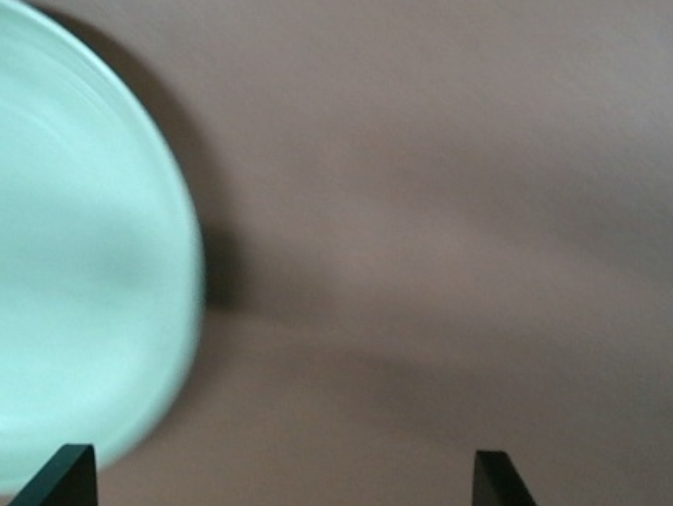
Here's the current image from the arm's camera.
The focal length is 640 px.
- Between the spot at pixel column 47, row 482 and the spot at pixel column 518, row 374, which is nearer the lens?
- Should be the spot at pixel column 47, row 482.
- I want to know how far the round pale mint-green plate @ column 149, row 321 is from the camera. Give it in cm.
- Approximately 24.9 centimetres.
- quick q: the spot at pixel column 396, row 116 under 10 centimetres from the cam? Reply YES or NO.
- NO
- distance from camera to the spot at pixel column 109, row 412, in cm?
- Maybe 25.6 centimetres.
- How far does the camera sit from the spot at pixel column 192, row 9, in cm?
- The spot at pixel column 192, row 9 sits about 22.7 centimetres away.
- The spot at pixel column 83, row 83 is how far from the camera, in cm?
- About 22.5 centimetres.
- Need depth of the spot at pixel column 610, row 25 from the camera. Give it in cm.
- Roughly 22.2 centimetres from the viewpoint.
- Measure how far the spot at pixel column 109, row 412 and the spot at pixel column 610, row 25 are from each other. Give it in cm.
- Around 23.8 centimetres.
